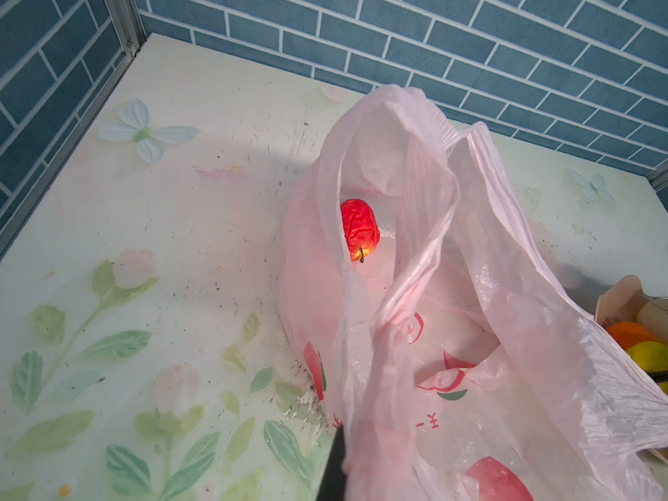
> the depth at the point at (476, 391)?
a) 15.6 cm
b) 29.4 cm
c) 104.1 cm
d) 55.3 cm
b
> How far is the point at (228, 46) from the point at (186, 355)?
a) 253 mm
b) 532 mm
b
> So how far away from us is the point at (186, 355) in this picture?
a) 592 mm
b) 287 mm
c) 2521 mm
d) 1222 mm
b
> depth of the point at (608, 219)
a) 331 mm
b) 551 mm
b
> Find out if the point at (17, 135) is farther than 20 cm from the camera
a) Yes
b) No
a
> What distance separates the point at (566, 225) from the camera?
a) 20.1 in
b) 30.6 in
a
